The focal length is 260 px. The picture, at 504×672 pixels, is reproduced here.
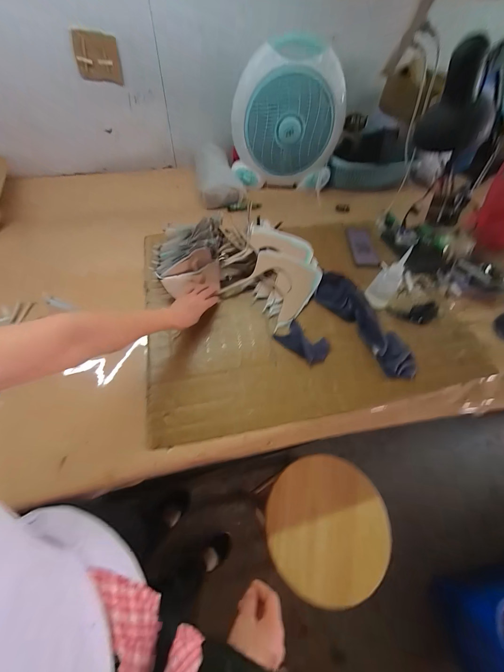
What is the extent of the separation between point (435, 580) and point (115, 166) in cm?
186.4

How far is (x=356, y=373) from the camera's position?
0.62m

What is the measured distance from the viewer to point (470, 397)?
66.9 centimetres

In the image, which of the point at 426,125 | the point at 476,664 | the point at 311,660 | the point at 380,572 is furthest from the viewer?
the point at 311,660

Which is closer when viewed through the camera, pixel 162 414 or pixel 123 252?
pixel 162 414

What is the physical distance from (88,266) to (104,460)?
754 mm

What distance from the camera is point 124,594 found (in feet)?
1.01

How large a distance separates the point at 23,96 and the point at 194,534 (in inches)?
63.63

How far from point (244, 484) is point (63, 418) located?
2.954 ft

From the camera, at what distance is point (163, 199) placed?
100.1 centimetres

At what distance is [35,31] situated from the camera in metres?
0.69

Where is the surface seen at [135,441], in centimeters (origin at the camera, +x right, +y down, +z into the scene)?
(-22.6, 20.5, 51.0)

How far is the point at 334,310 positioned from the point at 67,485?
0.66m

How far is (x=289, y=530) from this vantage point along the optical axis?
1.983 feet

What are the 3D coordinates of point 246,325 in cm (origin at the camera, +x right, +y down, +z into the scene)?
(-1.5, -2.7, 66.1)

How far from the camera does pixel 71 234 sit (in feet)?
3.13

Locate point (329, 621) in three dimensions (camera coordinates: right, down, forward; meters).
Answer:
(0.292, 1.071, 0.983)

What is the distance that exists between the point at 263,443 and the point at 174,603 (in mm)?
315

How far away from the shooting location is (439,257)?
787mm

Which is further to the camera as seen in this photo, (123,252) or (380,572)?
(123,252)

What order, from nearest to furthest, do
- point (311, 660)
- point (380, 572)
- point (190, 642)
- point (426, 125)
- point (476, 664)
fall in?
1. point (190, 642)
2. point (380, 572)
3. point (426, 125)
4. point (476, 664)
5. point (311, 660)

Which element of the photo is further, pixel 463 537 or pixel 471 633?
pixel 463 537

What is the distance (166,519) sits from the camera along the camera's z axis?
3.399 ft
